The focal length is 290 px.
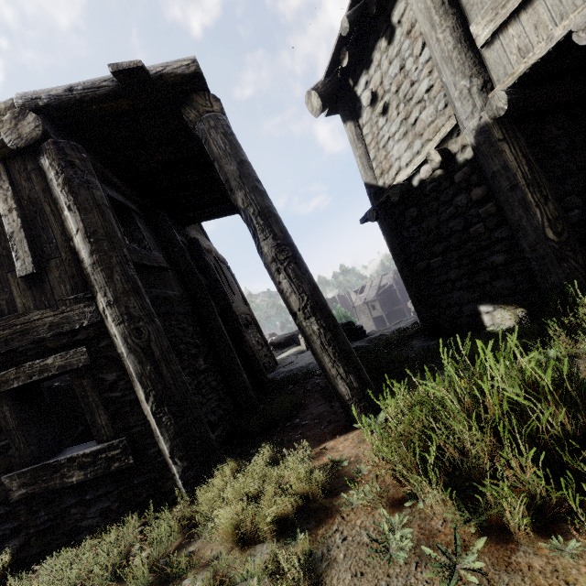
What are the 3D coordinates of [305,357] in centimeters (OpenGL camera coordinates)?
(49, -257, -1166)

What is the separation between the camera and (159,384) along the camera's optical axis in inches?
131

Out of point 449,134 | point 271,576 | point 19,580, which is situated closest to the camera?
point 271,576

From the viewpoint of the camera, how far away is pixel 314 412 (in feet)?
14.2

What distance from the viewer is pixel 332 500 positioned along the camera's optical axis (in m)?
2.20

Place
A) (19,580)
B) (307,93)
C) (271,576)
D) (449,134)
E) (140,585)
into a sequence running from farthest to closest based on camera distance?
(307,93)
(449,134)
(19,580)
(140,585)
(271,576)

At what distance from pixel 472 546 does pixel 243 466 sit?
2080 millimetres

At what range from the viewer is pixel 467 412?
203 centimetres

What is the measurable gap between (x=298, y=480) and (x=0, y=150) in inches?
207

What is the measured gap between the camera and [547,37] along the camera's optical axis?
3.16 metres

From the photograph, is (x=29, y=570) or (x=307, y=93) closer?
(x=29, y=570)

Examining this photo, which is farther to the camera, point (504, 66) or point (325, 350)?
point (504, 66)

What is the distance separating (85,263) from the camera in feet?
11.5

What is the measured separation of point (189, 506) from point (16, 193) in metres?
4.35

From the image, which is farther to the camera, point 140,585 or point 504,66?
point 504,66

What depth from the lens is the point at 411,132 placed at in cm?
520

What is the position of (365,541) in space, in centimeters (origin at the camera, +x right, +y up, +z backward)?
(43, -146, -172)

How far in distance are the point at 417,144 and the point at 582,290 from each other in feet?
10.9

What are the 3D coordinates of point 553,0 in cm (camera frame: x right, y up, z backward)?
(278, 312, -313)

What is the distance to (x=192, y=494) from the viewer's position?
315 centimetres

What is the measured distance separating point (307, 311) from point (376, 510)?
6.16 feet

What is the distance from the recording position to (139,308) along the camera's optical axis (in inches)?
138

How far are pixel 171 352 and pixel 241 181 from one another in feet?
7.38
